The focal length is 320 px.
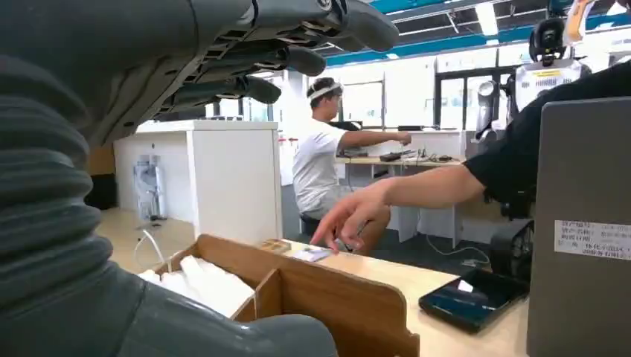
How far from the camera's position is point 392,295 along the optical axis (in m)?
0.184

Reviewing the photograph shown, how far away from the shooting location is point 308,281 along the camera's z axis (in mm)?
218

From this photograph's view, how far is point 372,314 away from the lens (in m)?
0.194

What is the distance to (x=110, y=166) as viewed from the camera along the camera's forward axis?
954 millimetres

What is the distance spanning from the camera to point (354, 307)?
200 millimetres

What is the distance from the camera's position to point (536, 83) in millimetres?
1851

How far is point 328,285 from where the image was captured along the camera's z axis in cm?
20.9

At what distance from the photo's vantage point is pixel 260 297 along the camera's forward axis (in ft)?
0.698
